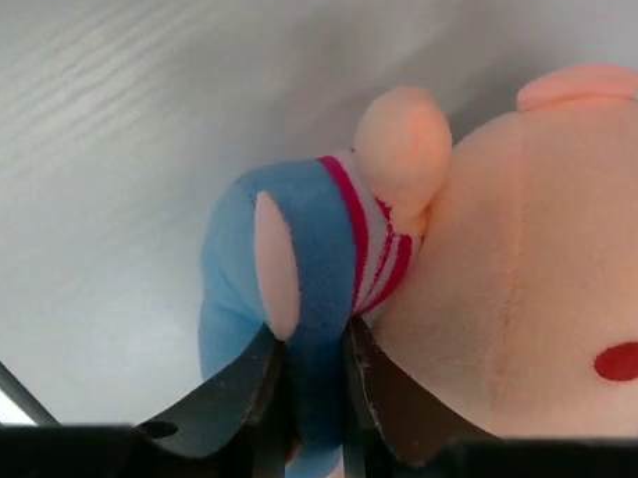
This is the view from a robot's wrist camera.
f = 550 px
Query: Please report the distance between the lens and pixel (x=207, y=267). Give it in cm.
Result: 14 cm
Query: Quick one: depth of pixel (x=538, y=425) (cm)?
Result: 13 cm
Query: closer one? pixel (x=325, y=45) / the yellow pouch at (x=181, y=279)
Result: no yellow pouch visible
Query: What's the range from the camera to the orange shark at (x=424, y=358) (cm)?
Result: orange shark not found
